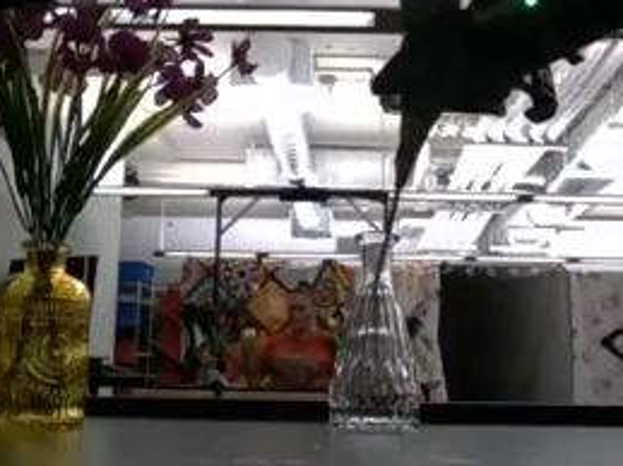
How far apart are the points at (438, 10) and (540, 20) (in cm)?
7.1
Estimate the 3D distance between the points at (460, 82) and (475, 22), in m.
0.068
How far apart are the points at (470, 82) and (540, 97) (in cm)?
5.3
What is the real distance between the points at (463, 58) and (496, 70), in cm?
2.7
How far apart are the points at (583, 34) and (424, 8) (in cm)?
10.7
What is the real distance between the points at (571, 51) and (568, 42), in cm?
1.1
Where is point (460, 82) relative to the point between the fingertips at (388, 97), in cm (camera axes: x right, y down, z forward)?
5.4, -0.8, -1.3
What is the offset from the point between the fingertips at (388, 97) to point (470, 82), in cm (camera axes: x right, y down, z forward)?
6.0, -0.6, -1.7
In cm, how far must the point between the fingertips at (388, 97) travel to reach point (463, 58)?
9.8
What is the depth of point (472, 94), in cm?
58.4
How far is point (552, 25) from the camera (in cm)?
49.4
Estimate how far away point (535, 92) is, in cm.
58.5
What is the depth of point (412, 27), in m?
0.476
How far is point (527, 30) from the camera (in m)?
0.505
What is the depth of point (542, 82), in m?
0.585
